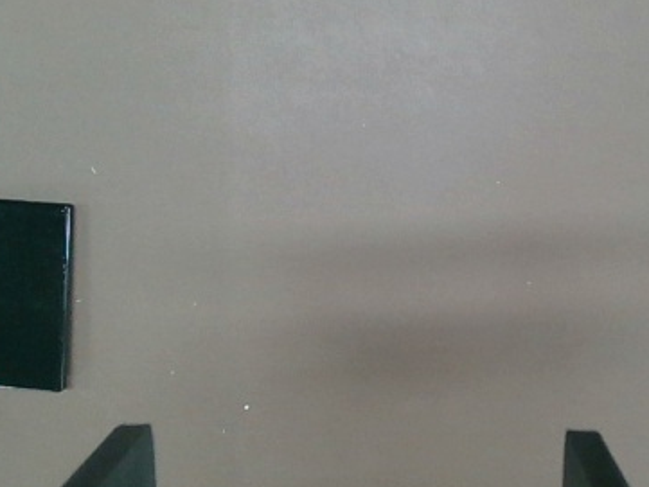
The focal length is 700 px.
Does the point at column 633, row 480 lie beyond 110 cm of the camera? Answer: No.
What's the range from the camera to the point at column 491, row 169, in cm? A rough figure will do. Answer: 55 cm.
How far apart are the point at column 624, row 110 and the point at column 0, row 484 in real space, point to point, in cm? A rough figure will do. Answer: 61 cm.
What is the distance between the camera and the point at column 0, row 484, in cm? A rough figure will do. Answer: 65 cm.
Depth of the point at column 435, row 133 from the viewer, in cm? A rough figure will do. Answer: 55 cm.
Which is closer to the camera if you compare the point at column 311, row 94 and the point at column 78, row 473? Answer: The point at column 78, row 473.
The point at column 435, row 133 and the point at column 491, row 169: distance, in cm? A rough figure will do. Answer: 5 cm.
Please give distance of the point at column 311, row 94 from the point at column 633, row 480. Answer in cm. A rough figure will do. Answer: 42 cm.
